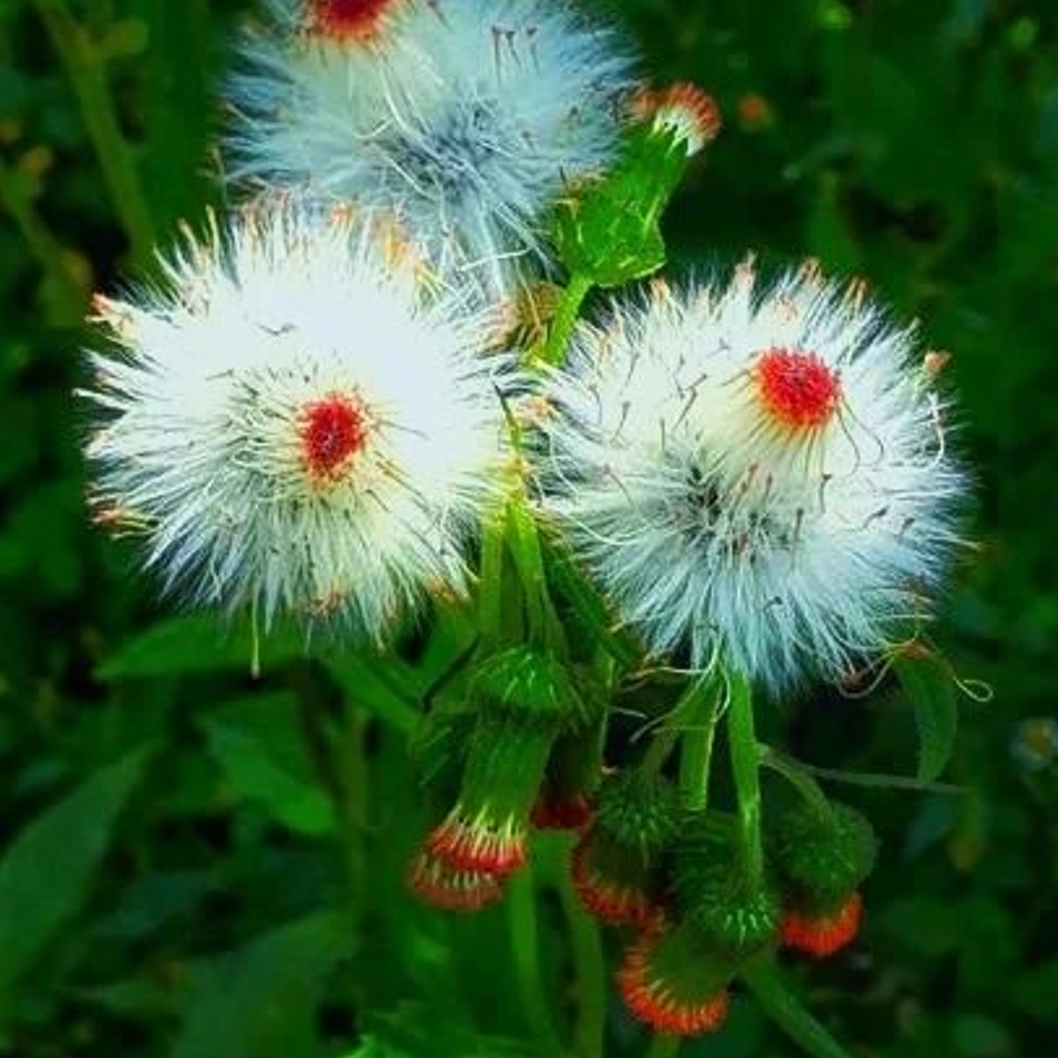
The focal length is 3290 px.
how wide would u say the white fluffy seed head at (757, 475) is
2.4 cm
